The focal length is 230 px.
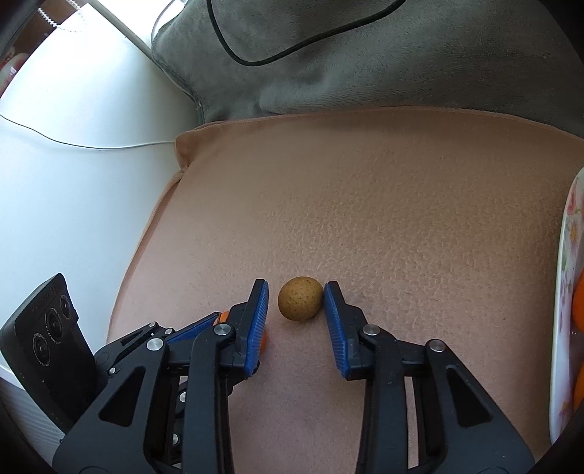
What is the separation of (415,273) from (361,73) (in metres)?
0.142

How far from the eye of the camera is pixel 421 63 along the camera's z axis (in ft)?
0.311

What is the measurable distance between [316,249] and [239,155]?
16.9 centimetres

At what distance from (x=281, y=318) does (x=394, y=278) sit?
0.075 meters

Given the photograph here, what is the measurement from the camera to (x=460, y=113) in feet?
0.385

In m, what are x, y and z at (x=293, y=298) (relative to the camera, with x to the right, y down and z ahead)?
(0.000, 0.037, 0.119)

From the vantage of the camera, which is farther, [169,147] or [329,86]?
[169,147]

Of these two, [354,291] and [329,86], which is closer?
[354,291]

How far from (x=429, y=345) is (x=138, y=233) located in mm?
376

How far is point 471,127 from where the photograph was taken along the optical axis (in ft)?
0.369

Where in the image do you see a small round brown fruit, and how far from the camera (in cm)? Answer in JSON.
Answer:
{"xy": [301, 298], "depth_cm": 11.9}

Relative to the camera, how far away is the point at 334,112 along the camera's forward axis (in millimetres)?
187

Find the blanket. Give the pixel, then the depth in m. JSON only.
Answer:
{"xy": [365, 200], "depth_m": 0.144}

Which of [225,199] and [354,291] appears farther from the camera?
[225,199]

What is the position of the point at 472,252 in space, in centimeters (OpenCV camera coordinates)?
(9.8, 1.2, 9.4)

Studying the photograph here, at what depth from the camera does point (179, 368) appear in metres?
0.063

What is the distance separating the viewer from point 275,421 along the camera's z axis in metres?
0.103

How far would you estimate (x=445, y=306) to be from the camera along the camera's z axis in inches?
3.62

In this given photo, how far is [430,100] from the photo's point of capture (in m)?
0.123
